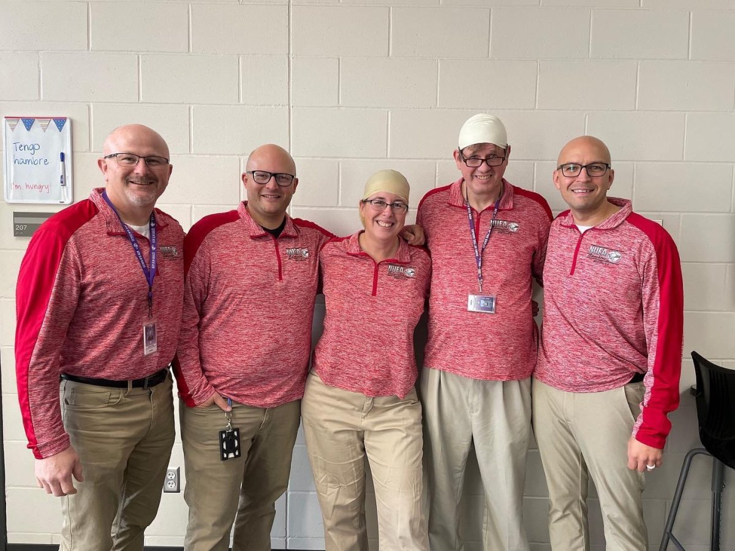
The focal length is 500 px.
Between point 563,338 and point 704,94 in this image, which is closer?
point 563,338

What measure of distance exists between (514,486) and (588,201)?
1.21m

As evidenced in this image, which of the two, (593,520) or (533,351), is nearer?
(533,351)

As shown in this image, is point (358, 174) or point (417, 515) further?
point (358, 174)

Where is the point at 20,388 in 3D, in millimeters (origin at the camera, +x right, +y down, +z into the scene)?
(-1084, 353, 1572)

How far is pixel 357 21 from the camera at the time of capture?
2.34 meters

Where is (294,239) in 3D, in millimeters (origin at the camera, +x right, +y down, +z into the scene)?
(-299, -150, 2074)

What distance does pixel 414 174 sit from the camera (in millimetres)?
2418

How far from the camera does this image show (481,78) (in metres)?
2.37

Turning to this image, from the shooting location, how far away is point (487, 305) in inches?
79.1

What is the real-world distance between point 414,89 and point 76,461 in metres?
2.03

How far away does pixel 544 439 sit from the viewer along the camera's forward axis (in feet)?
6.92

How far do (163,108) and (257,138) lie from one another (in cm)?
46

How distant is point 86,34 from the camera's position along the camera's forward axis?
2.35 m

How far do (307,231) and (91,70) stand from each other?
1.31 metres

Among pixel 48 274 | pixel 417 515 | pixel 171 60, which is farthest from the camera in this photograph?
pixel 171 60

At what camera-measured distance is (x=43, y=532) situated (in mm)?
2574

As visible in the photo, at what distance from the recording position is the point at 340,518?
2.09 metres

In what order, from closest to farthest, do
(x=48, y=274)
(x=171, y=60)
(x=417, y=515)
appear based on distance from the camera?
(x=48, y=274)
(x=417, y=515)
(x=171, y=60)

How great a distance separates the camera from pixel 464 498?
249 cm

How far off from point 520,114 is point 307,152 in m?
1.02

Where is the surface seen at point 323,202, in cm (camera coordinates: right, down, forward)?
(-22, -36, 244)

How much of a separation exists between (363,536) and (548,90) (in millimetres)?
2184
